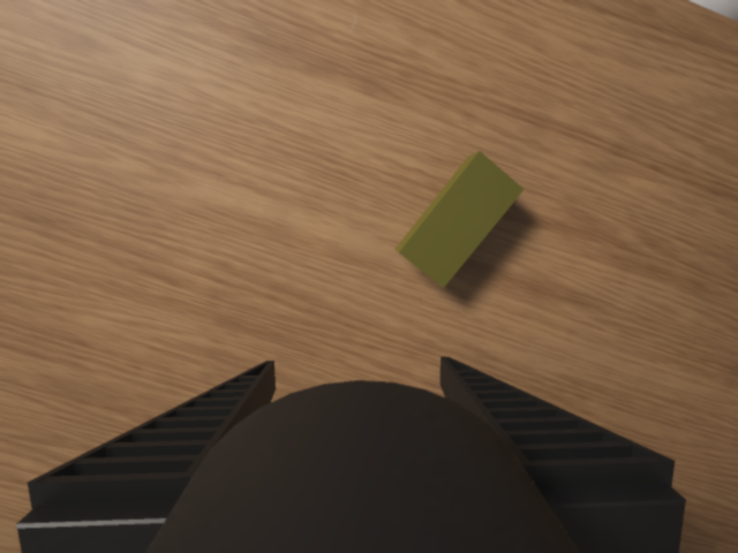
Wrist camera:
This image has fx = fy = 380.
What left-right and up-down translation of the end effector aligns it with the block located at (459, 218), leaving depth alone? Tell me briefly. You'd go 0.061 m right and 0.064 m up.
Which way should I jog the tool to line it up with the point at (735, 53), left or right? Tell me briefly. The point at (735, 53)? right.
Out of the point at (218, 168) and the point at (100, 285), which is closer to the end effector? Tell me briefly. It's the point at (218, 168).
How far does the arm still need to advance before the fingertips are even with the block located at (459, 218)? Tell me briefly. Roughly 0.073 m.
For the gripper to line up with the point at (735, 53), what vertical move in the gripper's own frame is needed? Tell me briefly. Nudge it 0.167 m up.
With 0.2 m more along my pointing direction, would I still be short of the point at (735, 53)? Write 1 for yes and 0 for no. 0
